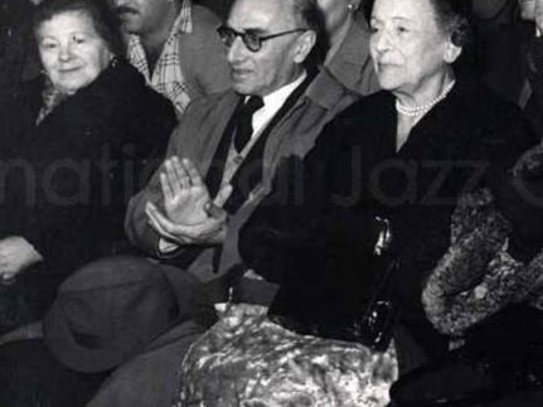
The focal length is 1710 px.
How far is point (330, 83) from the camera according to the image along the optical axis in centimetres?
620

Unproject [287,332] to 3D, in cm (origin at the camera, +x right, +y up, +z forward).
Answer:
(6, -45, 605)

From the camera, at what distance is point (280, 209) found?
6.15 metres

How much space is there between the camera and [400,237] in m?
6.00

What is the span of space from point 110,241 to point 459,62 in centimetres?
143

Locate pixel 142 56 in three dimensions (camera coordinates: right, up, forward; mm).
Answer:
(-478, 550, 6394)

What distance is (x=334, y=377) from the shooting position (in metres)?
5.95

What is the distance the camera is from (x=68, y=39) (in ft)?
21.0

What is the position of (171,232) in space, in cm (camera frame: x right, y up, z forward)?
(-36, -10, 622)

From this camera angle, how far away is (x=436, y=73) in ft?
19.7

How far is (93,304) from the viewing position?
6277mm

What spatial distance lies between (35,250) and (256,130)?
92cm

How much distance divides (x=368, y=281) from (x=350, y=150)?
18.9 inches

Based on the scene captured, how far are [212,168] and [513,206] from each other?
115 cm

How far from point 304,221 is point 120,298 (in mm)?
738

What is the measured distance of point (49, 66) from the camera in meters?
6.38

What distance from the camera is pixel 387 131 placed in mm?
6065

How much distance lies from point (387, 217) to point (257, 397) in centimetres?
78
